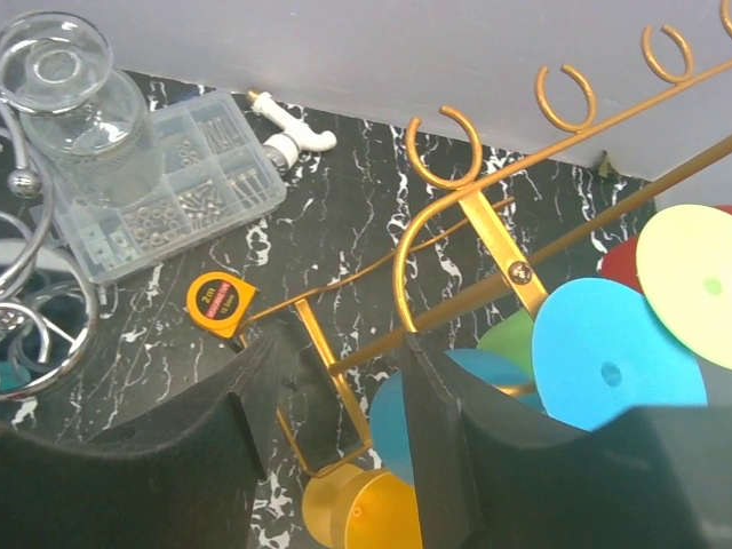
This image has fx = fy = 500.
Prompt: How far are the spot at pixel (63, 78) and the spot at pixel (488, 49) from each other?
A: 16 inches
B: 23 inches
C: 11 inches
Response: A: 16 inches

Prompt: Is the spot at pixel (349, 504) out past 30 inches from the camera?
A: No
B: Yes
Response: A: No

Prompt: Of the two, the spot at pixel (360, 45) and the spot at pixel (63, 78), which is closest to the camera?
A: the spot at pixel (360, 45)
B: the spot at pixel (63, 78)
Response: B: the spot at pixel (63, 78)

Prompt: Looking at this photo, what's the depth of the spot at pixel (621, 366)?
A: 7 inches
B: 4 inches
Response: A: 7 inches

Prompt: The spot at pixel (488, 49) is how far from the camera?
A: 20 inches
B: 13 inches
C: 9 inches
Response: A: 20 inches

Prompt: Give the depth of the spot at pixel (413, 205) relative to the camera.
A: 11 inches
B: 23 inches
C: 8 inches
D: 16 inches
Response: B: 23 inches

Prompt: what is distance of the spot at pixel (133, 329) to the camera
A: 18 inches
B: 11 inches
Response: A: 18 inches

